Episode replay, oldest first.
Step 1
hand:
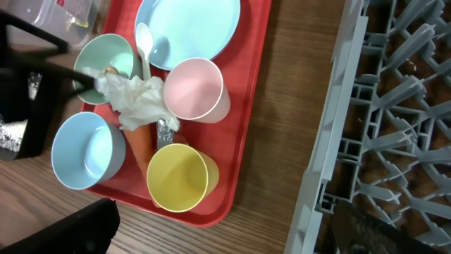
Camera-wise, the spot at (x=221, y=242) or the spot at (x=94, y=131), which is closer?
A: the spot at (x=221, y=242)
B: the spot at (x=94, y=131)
A: the spot at (x=221, y=242)
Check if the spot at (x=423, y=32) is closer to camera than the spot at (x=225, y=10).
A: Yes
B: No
A: Yes
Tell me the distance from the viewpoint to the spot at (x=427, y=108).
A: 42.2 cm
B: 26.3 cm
B: 26.3 cm
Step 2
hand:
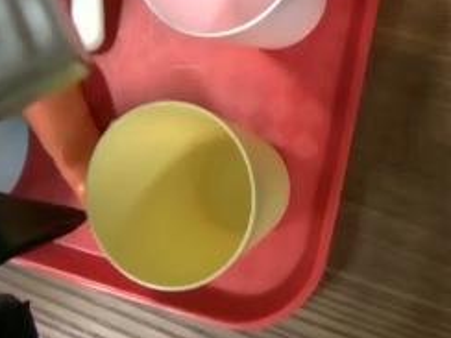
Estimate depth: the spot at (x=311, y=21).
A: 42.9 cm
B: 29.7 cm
B: 29.7 cm
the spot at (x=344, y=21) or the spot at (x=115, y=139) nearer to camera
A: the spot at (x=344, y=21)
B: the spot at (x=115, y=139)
B: the spot at (x=115, y=139)
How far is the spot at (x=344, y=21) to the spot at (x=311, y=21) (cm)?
2.0 cm
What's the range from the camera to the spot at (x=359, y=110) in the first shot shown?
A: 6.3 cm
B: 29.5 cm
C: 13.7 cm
B: 29.5 cm
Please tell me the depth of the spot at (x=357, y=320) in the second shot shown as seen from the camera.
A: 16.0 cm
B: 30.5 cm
B: 30.5 cm
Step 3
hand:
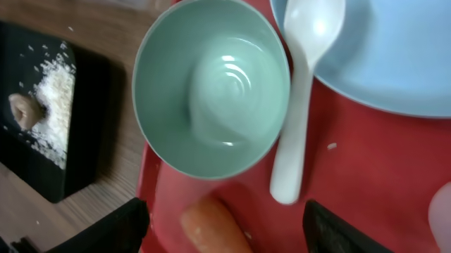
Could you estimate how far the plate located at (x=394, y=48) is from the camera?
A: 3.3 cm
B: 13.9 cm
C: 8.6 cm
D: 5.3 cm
B: 13.9 cm
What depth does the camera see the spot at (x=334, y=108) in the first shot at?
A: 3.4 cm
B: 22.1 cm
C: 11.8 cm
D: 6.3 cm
B: 22.1 cm
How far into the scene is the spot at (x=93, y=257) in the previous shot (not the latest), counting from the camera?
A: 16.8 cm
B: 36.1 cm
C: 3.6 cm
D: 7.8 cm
B: 36.1 cm
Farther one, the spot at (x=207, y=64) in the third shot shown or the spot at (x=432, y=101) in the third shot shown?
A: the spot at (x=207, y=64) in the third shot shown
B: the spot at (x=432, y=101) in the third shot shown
A: the spot at (x=207, y=64) in the third shot shown
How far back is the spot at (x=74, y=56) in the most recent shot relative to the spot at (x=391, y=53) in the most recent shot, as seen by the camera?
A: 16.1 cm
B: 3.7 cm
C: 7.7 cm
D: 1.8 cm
C: 7.7 cm
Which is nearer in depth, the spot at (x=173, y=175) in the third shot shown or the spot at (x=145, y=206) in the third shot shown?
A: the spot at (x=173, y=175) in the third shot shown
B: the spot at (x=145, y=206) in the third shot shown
B: the spot at (x=145, y=206) in the third shot shown
